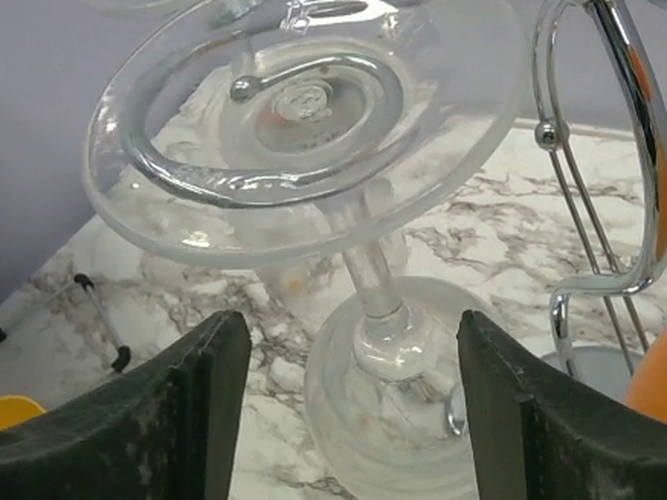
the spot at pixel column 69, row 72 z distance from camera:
748 mm
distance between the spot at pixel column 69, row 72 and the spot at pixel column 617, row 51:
732 mm
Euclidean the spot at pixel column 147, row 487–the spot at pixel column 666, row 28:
536 mm
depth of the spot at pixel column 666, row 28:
473 mm
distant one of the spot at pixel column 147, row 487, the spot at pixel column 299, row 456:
the spot at pixel column 299, row 456
